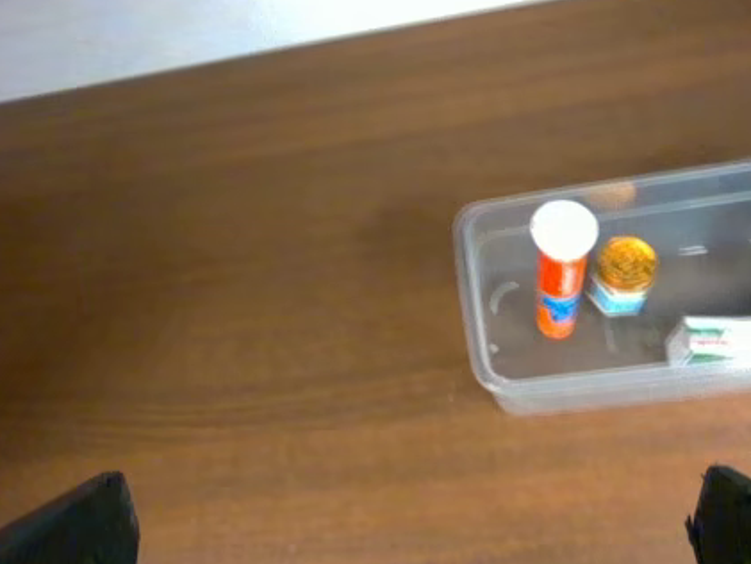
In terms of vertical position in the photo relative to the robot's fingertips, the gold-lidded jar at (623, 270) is further up.
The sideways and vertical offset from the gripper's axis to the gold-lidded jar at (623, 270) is 14 cm to the right and 9 cm down.
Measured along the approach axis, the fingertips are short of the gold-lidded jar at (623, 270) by 30 cm.
